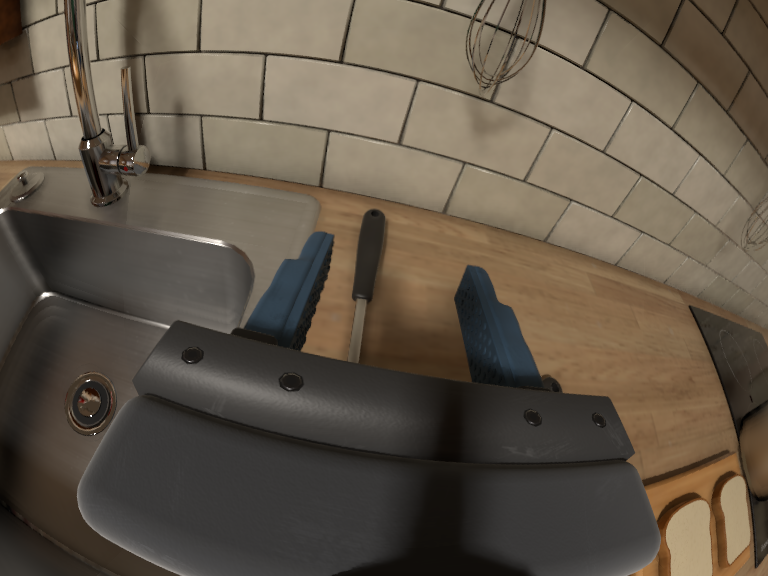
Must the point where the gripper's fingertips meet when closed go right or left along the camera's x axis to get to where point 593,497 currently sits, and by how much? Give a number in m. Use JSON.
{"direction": "right", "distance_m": 0.034}

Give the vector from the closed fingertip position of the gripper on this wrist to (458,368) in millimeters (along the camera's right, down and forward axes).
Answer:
(56, 76, 113)

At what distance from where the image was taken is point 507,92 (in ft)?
0.883

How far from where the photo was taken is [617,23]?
18.7 cm

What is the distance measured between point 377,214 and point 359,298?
11.6 centimetres

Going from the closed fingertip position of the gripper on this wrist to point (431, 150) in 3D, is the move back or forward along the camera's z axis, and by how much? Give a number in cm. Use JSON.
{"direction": "forward", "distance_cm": 17.6}

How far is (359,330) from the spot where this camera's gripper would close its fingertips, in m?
0.114

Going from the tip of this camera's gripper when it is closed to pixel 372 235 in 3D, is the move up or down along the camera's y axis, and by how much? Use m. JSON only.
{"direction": "up", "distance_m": 0.041}

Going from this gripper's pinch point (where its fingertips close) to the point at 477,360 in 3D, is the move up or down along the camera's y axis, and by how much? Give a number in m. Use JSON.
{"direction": "down", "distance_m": 0.035}

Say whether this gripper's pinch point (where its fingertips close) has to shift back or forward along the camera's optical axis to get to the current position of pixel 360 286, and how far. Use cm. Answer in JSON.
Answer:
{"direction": "forward", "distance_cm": 12.7}

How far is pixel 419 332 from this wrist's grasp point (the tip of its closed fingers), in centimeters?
13.8

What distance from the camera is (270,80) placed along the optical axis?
270 millimetres

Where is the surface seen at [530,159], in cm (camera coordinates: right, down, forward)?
(16.2, -14.2, 32.3)

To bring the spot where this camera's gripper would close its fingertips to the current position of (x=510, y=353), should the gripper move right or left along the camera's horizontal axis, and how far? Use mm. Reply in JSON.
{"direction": "right", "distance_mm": 34}

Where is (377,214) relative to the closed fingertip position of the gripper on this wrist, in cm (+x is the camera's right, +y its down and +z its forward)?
(-1.3, -6.9, 19.7)

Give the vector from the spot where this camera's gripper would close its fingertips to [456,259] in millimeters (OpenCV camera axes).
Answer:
(72, -21, 199)

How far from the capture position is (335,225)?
0.341 meters

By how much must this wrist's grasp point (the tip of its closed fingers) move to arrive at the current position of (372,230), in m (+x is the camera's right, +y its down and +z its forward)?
(-0.018, -0.047, 0.172)
